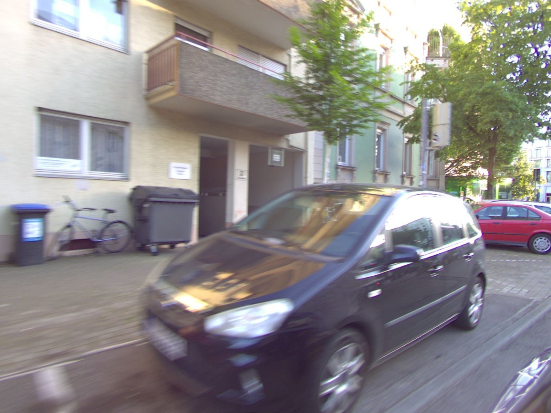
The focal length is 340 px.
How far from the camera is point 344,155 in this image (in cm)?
1547

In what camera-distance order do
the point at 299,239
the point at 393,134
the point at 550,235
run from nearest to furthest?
the point at 299,239
the point at 550,235
the point at 393,134

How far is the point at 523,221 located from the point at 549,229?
66cm

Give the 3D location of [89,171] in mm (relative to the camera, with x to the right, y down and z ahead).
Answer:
(-4023, -731, 7135)

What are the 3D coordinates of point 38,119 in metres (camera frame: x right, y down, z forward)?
(-4.76, -1.69, 6.57)

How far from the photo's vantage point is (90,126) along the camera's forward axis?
7.35 meters

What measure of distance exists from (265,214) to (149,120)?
219 inches

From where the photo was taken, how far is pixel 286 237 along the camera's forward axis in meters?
4.08

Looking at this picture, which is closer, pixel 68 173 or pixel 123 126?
pixel 68 173

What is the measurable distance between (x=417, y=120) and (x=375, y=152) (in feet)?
10.3

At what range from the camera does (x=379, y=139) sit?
58.7 feet

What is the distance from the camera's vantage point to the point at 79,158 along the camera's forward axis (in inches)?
274

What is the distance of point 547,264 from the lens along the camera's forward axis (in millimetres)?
8431

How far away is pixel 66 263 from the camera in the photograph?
595cm

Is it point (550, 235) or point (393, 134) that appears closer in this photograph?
point (550, 235)

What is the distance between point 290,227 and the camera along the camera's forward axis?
3923 millimetres

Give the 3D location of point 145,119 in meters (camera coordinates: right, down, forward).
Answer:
(-3.08, -1.97, 7.89)

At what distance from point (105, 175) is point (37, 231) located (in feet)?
6.43

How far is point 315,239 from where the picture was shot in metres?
4.30

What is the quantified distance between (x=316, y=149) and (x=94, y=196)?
26.9 ft

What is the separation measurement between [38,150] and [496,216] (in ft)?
39.8

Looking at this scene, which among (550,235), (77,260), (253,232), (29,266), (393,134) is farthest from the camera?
(393,134)

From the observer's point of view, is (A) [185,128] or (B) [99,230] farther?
(A) [185,128]
